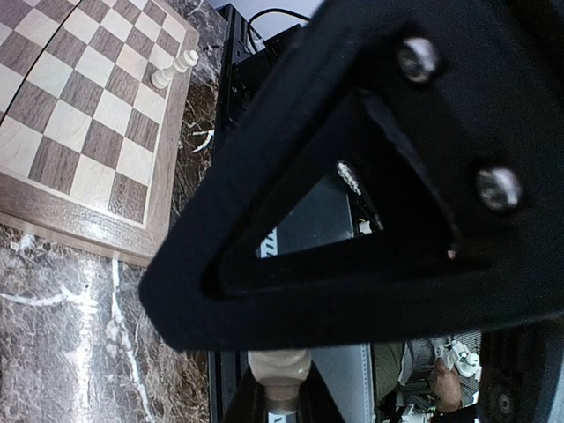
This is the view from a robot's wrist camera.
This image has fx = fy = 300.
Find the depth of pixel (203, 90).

35.0 cm

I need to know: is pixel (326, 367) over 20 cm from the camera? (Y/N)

Y

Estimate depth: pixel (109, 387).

16.2 cm

